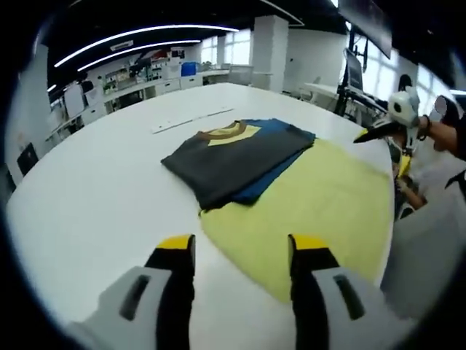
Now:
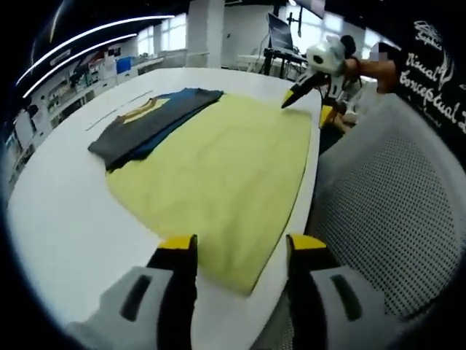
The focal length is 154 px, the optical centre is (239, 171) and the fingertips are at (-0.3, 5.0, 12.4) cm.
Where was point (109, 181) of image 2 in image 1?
[205, 223]
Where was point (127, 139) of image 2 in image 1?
[223, 172]
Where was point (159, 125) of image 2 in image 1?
[262, 164]
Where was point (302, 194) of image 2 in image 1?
[380, 267]
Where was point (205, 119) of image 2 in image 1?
[307, 169]
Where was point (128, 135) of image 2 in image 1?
[222, 166]
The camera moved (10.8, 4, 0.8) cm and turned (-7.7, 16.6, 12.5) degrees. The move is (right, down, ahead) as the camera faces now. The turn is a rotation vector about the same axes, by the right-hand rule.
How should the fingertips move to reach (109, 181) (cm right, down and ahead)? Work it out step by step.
Same point in image 1: (205, 223)
Lens distortion: too large to triangulate
Estimated depth ~ 16.5 cm
Right of the camera ~ -19.2 cm
Down from the camera ~ 1.6 cm
Offset = (right, down, depth) - fingertips = (-19.2, 1.6, 16.5) - (-0.3, 5.0, 12.4) = (-18.9, -3.4, 4.1) cm
Between the fingers? no
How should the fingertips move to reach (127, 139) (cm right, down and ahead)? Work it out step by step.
Same point in image 1: (223, 172)
Lens distortion: too large to triangulate
Estimated depth ~ 22.3 cm
Right of the camera ~ -20.6 cm
Down from the camera ~ -5.8 cm
Offset = (right, down, depth) - fingertips = (-20.6, -5.8, 22.3) - (-0.3, 5.0, 12.4) = (-20.3, -10.8, 9.9) cm
Between the fingers? no
